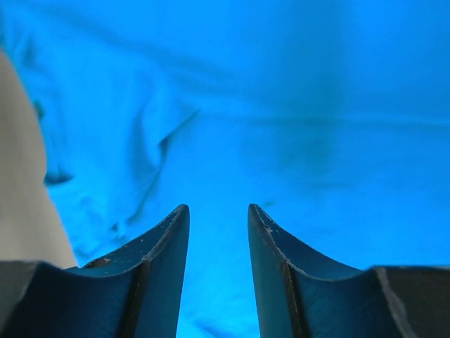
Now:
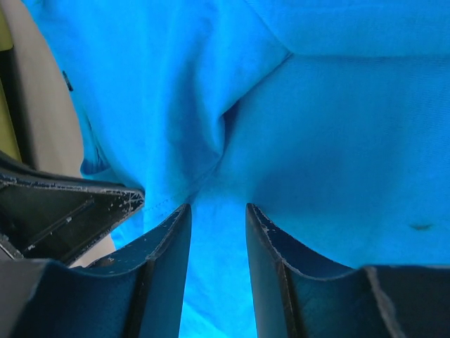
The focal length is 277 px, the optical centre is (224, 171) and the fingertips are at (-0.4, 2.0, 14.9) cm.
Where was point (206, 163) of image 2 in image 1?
[149, 174]
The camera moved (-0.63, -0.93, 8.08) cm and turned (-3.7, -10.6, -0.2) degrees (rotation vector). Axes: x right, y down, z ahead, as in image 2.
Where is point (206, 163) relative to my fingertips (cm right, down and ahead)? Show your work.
Match in image 1: (149, 174)
Lens distortion: small
With the camera's turn undone = (149, 174) rotated by (3.7, 10.6, 0.2) degrees = (202, 156)
Shift in y = 156 - 163 = -7 px, too small to triangulate
Depth by eye ≈ 15.5 cm
Right of the camera = (x - centre x) × depth / focal length = (206 - 224) × 15.5 / 277 = -1.0 cm
Down from the camera = (y - centre y) × depth / focal length = (163 - 171) × 15.5 / 277 = -0.4 cm
Offset = (right, down, depth) - fingertips = (-1.0, -0.4, 15.5) - (-0.4, 2.0, 14.9) = (-0.6, -2.4, 0.6) cm
Between the fingers? no
